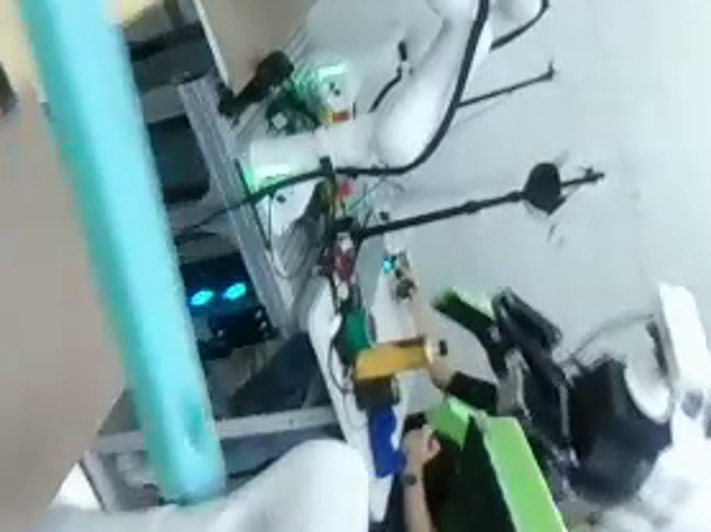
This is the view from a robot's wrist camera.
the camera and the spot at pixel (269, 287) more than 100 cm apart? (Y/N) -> Y
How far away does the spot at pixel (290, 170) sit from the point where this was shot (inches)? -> I'd estimate 79.4 in.
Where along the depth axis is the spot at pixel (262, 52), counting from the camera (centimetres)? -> Looks like 205.7 cm.
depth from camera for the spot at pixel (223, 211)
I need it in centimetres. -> The spot at pixel (223, 211) sits about 200.8 cm away.
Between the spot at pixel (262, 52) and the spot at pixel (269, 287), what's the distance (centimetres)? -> About 53.5 cm apart.
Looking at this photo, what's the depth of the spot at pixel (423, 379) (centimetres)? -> Close to 250.5 cm.
